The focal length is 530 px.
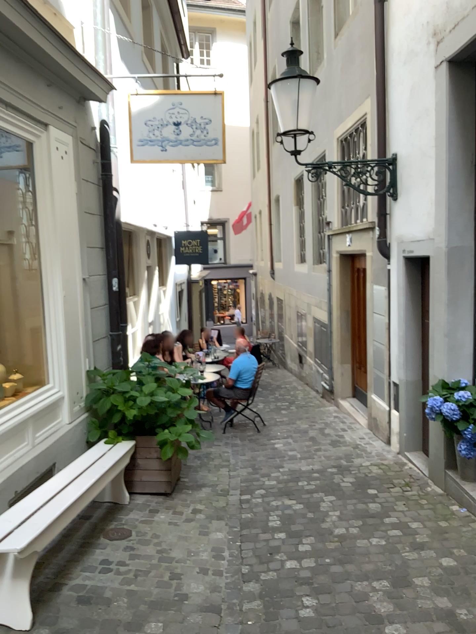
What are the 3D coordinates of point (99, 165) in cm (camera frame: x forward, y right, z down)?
(495, -130, -139)

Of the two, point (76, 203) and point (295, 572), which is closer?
point (295, 572)

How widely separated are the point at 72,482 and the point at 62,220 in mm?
1970

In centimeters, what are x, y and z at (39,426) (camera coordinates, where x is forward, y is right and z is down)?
(373, -140, 78)

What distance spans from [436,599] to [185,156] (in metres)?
3.75

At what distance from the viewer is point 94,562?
10.6ft

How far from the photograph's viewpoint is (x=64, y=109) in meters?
4.16

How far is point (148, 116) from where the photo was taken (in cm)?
462

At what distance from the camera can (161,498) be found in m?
4.35

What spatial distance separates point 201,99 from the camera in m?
4.62

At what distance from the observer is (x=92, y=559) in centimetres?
327

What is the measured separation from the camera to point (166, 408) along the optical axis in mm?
4590

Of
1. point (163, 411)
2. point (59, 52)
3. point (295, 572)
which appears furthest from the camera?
point (163, 411)

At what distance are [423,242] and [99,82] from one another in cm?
296

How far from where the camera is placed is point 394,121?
498 centimetres

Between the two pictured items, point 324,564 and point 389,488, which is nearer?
point 324,564

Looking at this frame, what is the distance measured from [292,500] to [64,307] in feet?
7.76

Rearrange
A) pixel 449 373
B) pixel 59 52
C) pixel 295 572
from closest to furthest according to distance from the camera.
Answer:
1. pixel 295 572
2. pixel 59 52
3. pixel 449 373

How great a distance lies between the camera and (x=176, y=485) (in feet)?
15.0

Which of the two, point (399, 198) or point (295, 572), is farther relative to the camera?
point (399, 198)

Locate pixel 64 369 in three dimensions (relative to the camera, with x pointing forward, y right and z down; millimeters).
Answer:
(4172, -1368, 423)

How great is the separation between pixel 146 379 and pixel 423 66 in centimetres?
343

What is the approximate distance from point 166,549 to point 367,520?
142cm
